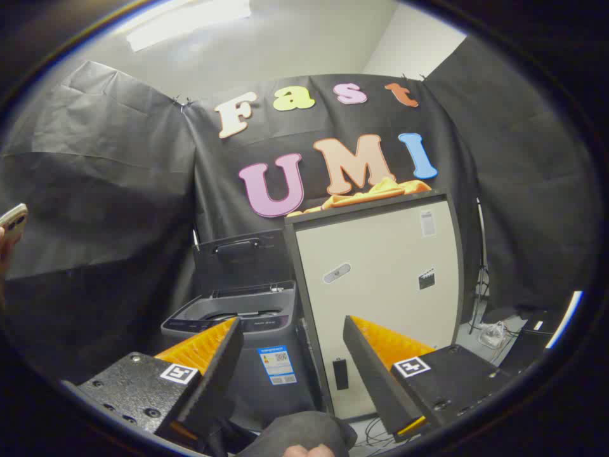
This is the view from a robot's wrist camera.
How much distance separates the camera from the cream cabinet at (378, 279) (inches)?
about 14.9 inches
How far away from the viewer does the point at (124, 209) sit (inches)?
about 19.4 inches
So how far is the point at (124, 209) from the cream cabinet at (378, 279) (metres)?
about 0.769 metres
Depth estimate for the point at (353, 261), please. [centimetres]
about 38.2 centimetres
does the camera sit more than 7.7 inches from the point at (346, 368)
yes
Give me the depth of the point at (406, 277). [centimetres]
about 37.7 centimetres
